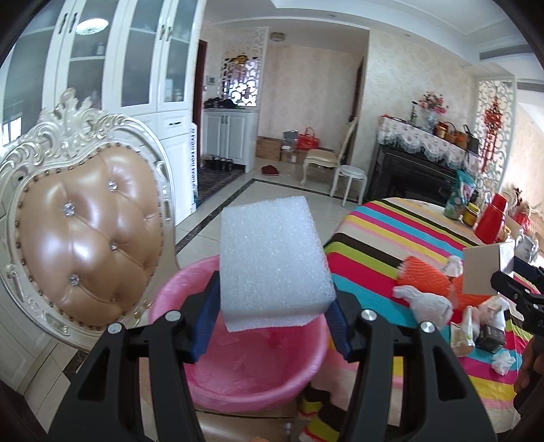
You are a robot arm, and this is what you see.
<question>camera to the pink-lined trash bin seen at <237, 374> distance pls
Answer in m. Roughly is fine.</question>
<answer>around 0.34 meters</answer>
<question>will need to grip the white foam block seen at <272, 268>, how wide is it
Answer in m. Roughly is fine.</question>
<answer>around 0.05 meters</answer>
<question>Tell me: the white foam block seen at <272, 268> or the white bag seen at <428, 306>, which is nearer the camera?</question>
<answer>the white foam block</answer>
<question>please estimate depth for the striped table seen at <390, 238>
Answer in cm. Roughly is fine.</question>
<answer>around 53 centimeters</answer>
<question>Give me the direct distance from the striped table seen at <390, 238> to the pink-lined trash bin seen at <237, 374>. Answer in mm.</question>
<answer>around 523 millimeters</answer>
